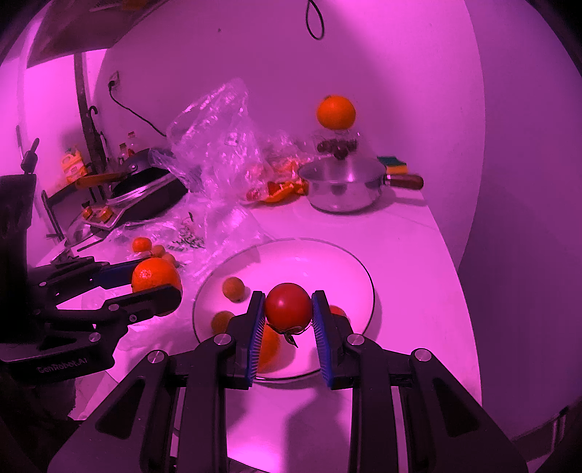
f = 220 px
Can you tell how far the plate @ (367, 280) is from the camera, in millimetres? The plate @ (367, 280) sits about 203mm away.
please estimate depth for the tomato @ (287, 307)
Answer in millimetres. I'd say 107mm.
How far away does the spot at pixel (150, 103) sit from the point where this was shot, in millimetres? It's about 703mm away.
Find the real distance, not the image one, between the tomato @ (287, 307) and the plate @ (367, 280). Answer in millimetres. 124mm
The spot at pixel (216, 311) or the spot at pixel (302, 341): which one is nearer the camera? The spot at pixel (302, 341) is nearer.
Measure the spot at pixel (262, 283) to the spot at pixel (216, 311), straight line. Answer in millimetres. I'd say 65mm.
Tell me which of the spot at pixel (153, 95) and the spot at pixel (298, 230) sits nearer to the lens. That would be the spot at pixel (298, 230).
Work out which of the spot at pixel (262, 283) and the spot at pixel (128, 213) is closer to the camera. Looks like the spot at pixel (262, 283).
